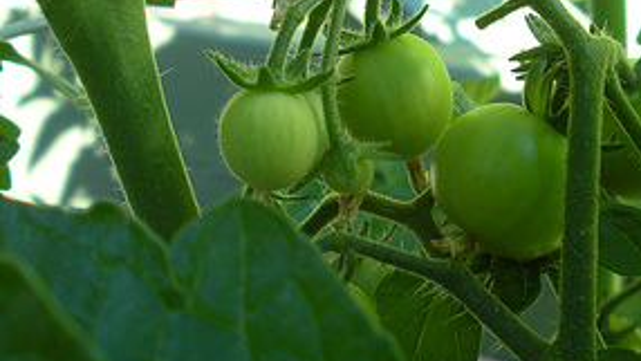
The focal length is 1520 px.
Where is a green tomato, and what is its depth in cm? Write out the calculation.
Position in the image: (503, 180)
Edge pixels: (471, 110), (536, 256)
Size in the image = sqrt((536 - 471)^2 + (256 - 110)^2) = 160 px
True size ≈ 2.5 cm
Distance = focal length * true size / size in the image = 1520 * 2.5 / 160 = 23.8 cm
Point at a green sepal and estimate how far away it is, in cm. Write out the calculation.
Position in the image: (263, 77)
Edge pixels: (205, 52), (321, 86)
Size in the image = sqrt((321 - 205)^2 + (86 - 52)^2) = 121 px
True size ≈ 1.9 cm
Distance = focal length * true size / size in the image = 1520 * 1.9 / 121 = 23.9 cm
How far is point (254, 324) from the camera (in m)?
0.162
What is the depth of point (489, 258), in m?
0.250
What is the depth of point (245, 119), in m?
0.235
